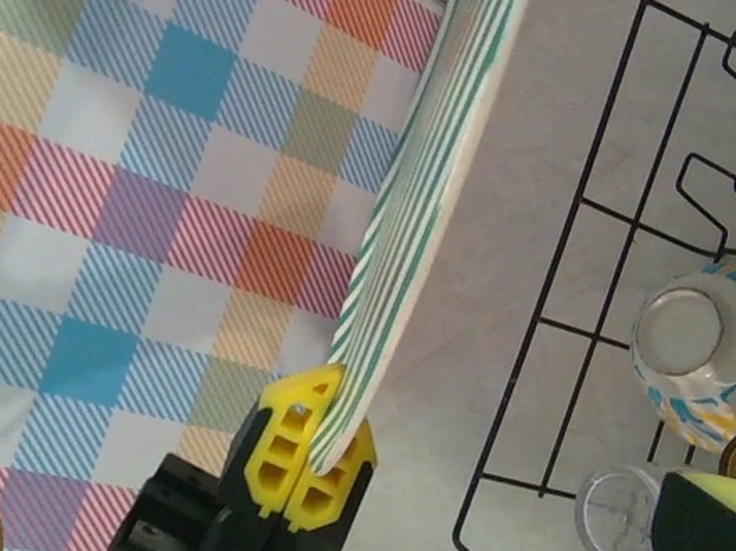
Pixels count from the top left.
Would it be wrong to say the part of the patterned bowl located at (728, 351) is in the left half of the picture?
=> yes
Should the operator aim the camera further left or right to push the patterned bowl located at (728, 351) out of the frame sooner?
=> left
